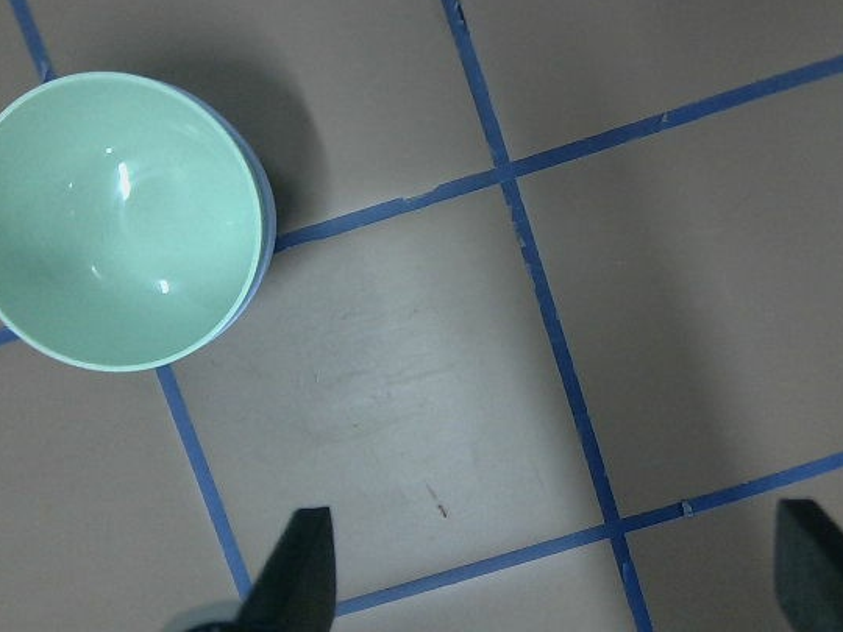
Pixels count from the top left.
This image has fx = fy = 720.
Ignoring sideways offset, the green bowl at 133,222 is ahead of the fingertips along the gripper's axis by 27.4 cm.
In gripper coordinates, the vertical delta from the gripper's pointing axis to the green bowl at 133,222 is 4.9 cm up.
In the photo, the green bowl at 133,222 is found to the left of the gripper.
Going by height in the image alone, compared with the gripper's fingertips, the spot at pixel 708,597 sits lower.
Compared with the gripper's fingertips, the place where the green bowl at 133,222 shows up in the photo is higher.
